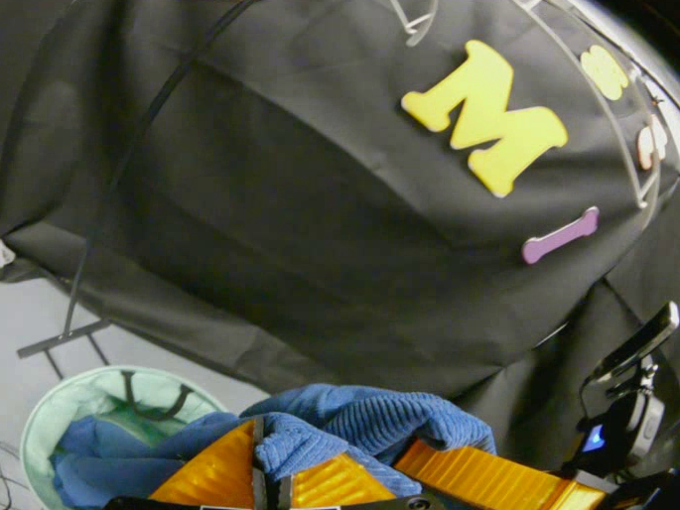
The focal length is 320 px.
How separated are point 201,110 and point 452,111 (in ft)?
1.678

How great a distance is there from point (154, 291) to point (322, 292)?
502mm

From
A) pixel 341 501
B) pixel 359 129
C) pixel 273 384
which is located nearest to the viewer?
pixel 341 501

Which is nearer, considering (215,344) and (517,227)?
(517,227)

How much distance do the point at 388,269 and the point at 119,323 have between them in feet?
2.700

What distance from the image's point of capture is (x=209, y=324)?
885 mm

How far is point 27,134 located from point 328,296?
3.147ft

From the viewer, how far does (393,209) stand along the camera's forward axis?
693 mm

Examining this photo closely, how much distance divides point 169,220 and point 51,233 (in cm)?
39.7

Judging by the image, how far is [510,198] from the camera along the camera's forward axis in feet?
2.211

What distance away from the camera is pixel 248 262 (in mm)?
766

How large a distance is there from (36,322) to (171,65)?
0.861 m

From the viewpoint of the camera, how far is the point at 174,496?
0.202 feet

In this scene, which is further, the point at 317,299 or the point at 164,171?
the point at 317,299

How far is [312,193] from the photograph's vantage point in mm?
669

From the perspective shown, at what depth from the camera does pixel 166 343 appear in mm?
852

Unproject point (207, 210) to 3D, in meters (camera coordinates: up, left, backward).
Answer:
(0.122, 0.300, -0.684)

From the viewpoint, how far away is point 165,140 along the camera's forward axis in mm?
579

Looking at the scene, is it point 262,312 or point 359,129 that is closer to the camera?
point 359,129

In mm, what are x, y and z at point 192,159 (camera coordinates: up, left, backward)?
(248, 309, -612)

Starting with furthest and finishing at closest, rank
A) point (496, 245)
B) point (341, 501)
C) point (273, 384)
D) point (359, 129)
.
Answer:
point (273, 384), point (496, 245), point (359, 129), point (341, 501)

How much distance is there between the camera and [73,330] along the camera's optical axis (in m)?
0.659

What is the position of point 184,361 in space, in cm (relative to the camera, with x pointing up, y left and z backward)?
(-39.6, 50.1, -89.2)
